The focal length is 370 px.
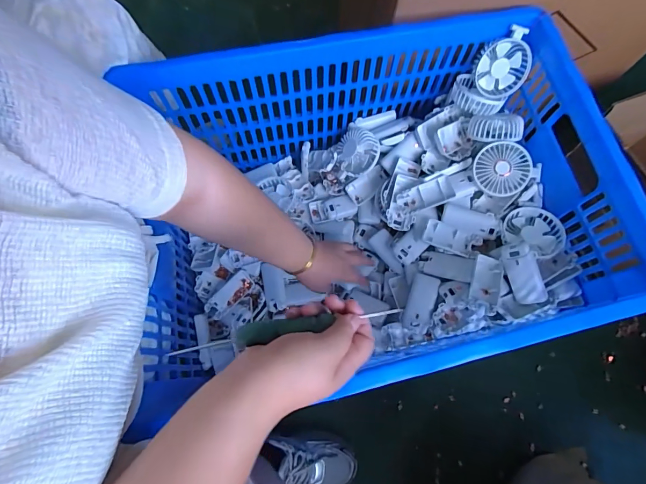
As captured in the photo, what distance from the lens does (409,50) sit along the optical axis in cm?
55.0

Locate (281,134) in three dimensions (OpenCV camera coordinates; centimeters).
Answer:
(-7.6, -20.1, 68.8)

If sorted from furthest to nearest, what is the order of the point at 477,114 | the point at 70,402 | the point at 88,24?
the point at 477,114
the point at 88,24
the point at 70,402

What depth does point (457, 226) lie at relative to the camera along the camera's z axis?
1.958ft

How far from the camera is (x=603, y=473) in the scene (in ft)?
2.146

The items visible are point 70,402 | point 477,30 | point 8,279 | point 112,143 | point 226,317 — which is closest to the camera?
point 8,279

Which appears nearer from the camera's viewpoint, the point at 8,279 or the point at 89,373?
the point at 8,279

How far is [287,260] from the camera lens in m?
0.511

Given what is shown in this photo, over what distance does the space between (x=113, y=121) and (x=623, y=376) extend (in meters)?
0.939

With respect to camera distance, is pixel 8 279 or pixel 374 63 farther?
pixel 374 63

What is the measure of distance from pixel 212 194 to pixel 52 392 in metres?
0.217

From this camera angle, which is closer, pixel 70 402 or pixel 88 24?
pixel 70 402

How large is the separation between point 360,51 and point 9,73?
0.443 metres

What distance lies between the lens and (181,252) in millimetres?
638

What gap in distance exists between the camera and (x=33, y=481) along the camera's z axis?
207mm

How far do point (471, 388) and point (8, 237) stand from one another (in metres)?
0.751

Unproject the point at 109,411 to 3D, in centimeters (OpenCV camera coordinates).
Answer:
(-14.7, 11.8, 26.4)

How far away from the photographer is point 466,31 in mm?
539

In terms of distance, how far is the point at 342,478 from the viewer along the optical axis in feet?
2.157

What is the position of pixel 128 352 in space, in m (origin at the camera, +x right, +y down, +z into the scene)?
(-0.150, 0.085, 0.294)

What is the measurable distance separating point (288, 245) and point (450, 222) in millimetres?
283

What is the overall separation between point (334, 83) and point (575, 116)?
0.359 metres

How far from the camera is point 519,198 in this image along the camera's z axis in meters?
0.581
